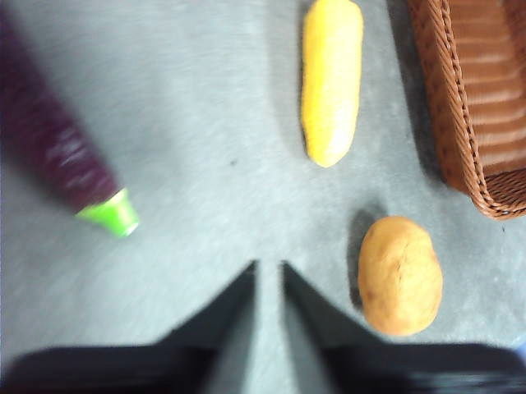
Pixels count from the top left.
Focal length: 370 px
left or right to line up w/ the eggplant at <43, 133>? Going by the photo, left.
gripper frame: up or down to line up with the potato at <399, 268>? For pointing at the potato at <399, 268>, the required vertical shift in the gripper frame is down.
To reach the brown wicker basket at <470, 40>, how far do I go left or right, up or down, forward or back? The fingertips need to go 21.0 cm to the right, 8.9 cm up and 30.9 cm forward.
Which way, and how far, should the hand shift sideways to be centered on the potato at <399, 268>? From here, 9.4 cm to the right.
